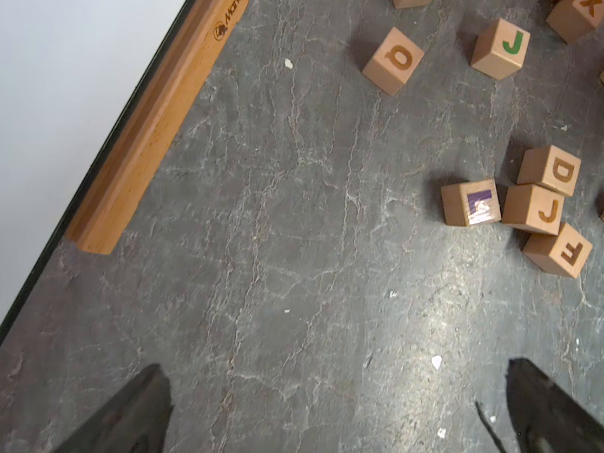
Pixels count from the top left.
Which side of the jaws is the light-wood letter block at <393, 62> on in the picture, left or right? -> right
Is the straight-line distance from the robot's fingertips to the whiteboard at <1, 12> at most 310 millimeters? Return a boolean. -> true
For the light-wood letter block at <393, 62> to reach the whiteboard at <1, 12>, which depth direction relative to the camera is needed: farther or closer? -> closer
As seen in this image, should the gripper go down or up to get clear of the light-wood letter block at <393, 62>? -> down
